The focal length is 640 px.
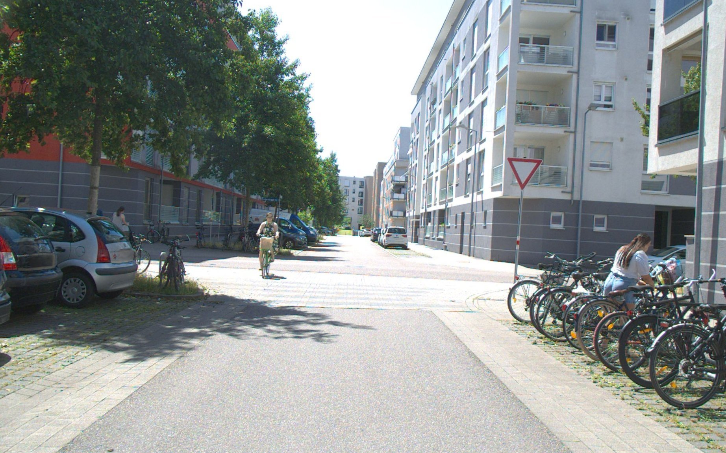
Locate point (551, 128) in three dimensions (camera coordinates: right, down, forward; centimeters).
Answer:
(918, -457, 3084)

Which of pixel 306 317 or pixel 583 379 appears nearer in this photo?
pixel 583 379

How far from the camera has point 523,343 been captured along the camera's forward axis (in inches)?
347

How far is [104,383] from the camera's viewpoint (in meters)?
6.00

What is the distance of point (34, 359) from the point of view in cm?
674

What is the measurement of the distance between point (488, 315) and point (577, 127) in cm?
2188

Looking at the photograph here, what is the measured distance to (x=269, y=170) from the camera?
109ft

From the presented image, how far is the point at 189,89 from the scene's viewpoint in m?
14.9

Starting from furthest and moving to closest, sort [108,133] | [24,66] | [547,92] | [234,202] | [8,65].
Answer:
[234,202] > [547,92] > [108,133] > [8,65] > [24,66]

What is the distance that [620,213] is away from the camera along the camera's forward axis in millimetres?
30948

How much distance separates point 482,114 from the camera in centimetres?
3717

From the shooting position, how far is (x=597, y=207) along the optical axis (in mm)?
30893

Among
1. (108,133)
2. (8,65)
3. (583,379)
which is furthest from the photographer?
(108,133)

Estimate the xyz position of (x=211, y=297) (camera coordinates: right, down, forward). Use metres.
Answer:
(-3.15, 1.42, 13.28)

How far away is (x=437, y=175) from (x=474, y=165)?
1734 cm

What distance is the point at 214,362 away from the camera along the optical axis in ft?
22.9

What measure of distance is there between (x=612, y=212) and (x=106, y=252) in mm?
25767

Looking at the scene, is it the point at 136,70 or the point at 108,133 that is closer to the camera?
the point at 136,70

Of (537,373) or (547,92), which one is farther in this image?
(547,92)

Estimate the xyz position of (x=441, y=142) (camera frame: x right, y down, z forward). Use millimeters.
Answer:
(6588, -6746, 53260)

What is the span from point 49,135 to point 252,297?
531 centimetres

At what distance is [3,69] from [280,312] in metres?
6.88

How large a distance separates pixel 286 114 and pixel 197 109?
61.6ft
